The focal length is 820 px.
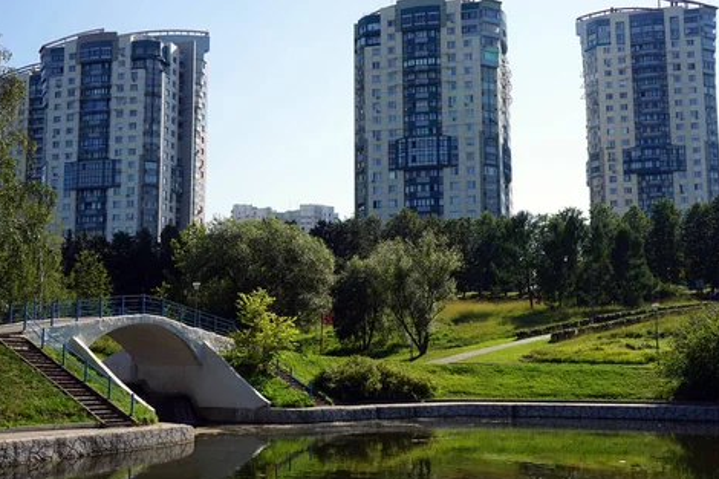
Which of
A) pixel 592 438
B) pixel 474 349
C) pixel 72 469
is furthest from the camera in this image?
pixel 474 349

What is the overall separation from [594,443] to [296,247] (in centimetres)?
2926

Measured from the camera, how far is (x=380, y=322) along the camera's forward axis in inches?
2396

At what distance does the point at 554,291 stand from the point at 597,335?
70.6ft

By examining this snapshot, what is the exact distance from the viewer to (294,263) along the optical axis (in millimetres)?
55325

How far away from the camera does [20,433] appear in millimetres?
25591

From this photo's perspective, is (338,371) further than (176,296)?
No

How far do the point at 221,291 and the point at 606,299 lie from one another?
135 ft

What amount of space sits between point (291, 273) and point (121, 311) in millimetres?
18731

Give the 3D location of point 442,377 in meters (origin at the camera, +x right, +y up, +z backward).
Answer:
(4.56, -7.53, -45.12)

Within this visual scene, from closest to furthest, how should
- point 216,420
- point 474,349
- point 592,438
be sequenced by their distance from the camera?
point 592,438 < point 216,420 < point 474,349

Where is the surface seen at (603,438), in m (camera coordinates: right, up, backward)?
(9.34, -7.61, -31.67)

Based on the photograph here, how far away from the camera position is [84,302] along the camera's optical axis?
35.7 m

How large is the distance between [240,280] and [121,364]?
42.2ft

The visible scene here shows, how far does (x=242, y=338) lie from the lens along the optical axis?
132ft

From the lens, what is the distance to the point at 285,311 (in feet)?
178

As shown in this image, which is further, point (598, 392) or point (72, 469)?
point (598, 392)

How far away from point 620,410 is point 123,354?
25083 mm

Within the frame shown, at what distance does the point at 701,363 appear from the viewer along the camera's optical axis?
39.1m

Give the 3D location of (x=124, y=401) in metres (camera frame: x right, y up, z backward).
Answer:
(-8.83, -6.10, -30.94)

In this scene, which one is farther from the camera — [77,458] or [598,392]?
[598,392]

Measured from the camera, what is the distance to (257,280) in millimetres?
54220

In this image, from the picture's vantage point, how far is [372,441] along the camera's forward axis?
1213 inches
